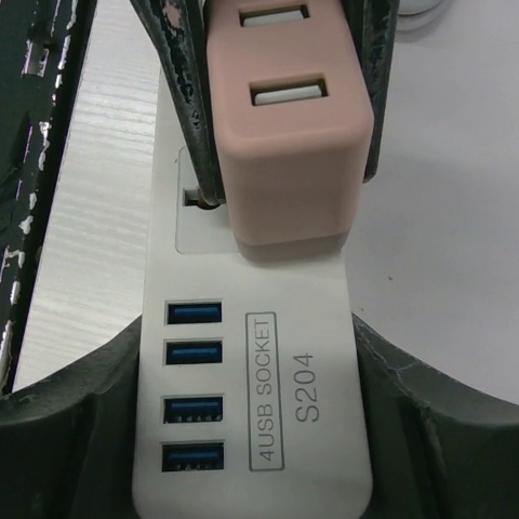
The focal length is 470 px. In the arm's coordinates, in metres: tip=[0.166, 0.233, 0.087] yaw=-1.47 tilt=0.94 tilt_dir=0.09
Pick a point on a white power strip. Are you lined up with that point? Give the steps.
White power strip: pixel (252, 448)
Spot straight below the gripper: (250, 313)
Gap right in the picture ≈ 0.001 m
Gap up in the picture ≈ -0.024 m
Picture right, in the arm's axes = (cos(yaw), sin(yaw)) = (cos(-1.47), sin(-1.47)) = (0.101, -0.995)
Picture up, in the arm's axes = (-sin(yaw), cos(yaw)) = (0.995, 0.101)
Move = gap right × picture right + gap up × picture up = 0.001 × (0.101, -0.995) + (-0.024) × (0.995, 0.101) = (-0.024, -0.003) m
Goal = tip + move = (0.166, 0.233) + (-0.024, -0.003) = (0.142, 0.230) m
Distance to move = √((-0.024)² + (-0.003)²) = 0.024 m
Lined up (within 0.02 m)? 0.024 ≥ 0.02, so no
